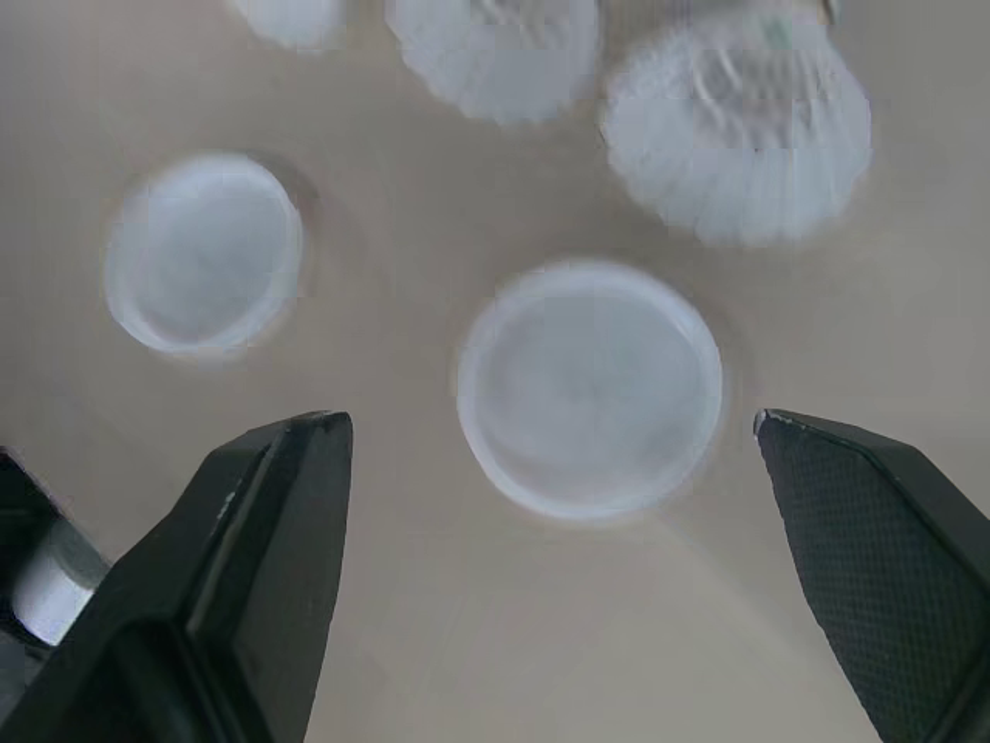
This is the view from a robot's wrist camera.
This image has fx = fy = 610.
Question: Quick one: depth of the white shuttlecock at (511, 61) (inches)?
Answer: ~8.2 in.

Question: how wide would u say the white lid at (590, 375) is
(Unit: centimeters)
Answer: ~7.1 cm.

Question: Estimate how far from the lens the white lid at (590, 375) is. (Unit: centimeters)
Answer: ~16.6 cm.

